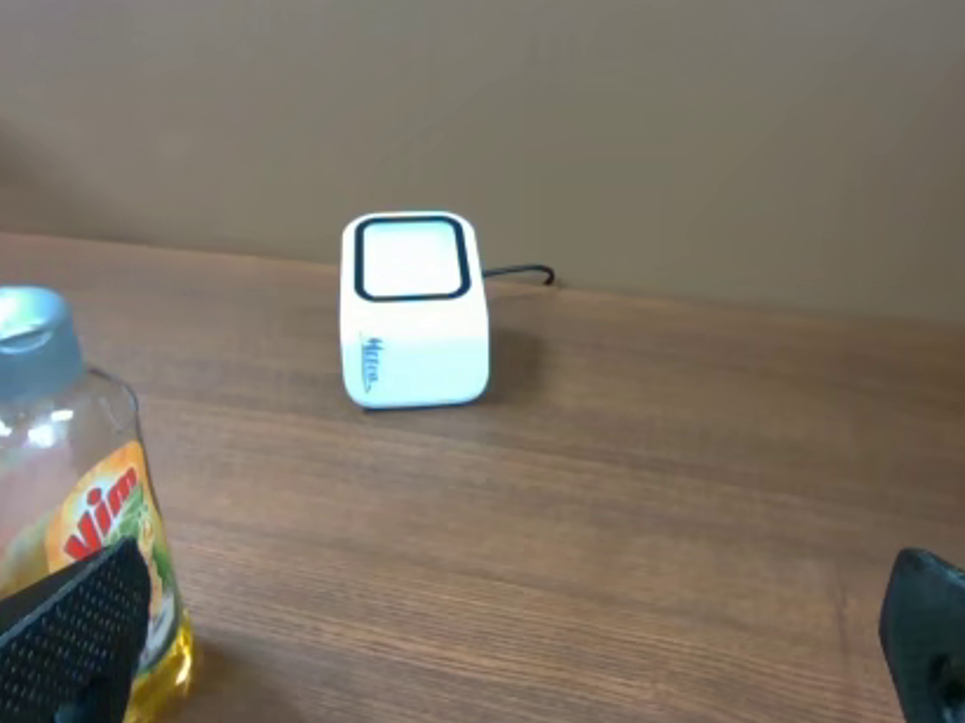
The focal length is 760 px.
Question: Along the gripper's pointing direction, how far is the fingertip plane from the yellow bottle near 50,484? Round it. Tell me briefly.
Answer: Approx. 0.11 m.

Question: Compared with the jaws, is the yellow bottle near 50,484 on the left or the right? Tell me briefly.
Answer: Left.

